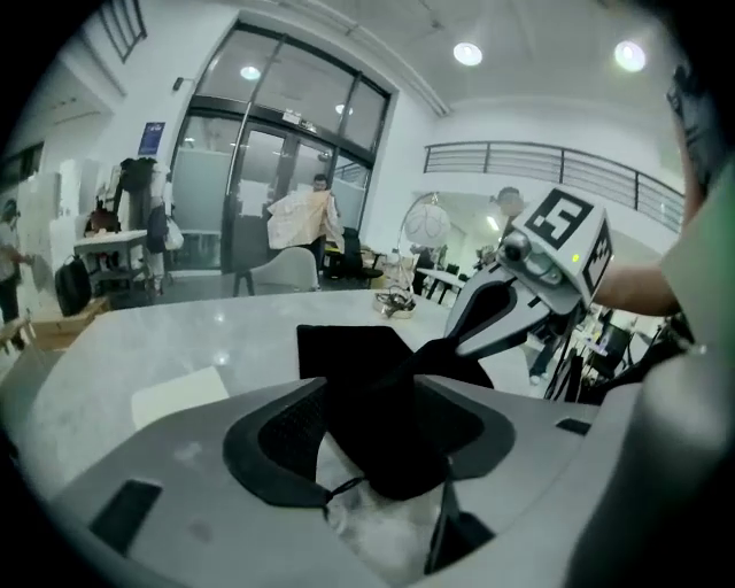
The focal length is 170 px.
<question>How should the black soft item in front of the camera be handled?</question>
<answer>Grip its edge and lift gently.</answer>
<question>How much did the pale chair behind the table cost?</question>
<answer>Can't tell from the photo.</answer>
<question>I want to know how far the cloth bag at x=345, y=345 is from the camera. Round it.</question>
<answer>~0.4 meters.</answer>
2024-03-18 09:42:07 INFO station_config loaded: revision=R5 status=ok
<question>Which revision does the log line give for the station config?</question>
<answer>The log line gives the revision as R5.</answer>
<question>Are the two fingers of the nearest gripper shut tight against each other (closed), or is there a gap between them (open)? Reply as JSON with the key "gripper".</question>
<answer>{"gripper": "open"}</answer>
<question>Roughly how far is the cloth bag at x=345, y=345 from point x=354, y=187 in the actual scene? Round it.</question>
<answer>~3.7 meters.</answer>
<question>Tell me how much more distant point x=354, y=187 is than point x=229, y=237. Round it.</question>
<answer>~1.1 meters.</answer>
